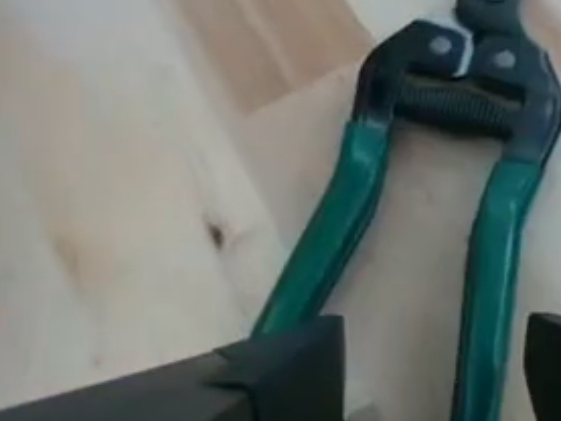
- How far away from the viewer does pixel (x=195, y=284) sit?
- 14.9 centimetres
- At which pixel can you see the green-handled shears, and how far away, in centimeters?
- (x=491, y=276), 12.7 centimetres
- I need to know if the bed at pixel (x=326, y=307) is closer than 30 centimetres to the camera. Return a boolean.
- I can't tell, because I don't see any bed.
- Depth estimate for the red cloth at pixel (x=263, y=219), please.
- I can't find the red cloth in this picture.
